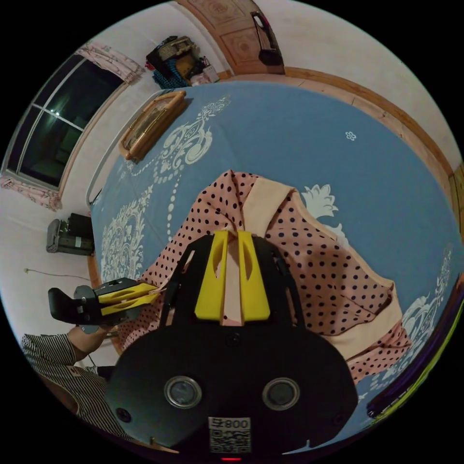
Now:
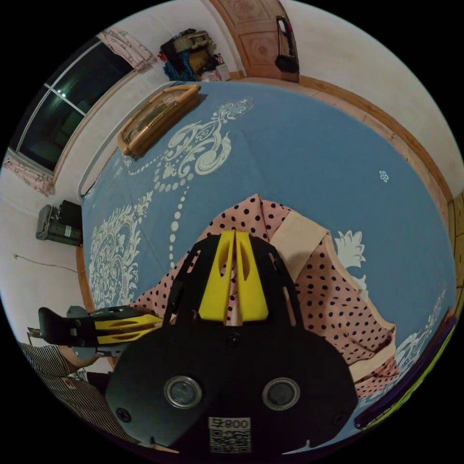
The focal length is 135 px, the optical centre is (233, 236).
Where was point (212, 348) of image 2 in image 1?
on the gripper
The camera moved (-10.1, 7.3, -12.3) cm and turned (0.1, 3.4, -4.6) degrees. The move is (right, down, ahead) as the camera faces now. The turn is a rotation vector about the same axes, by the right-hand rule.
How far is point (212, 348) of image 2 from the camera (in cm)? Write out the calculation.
In image 1: it moves with the camera, so can't triangulate
Estimated depth ≈ 4.2 cm
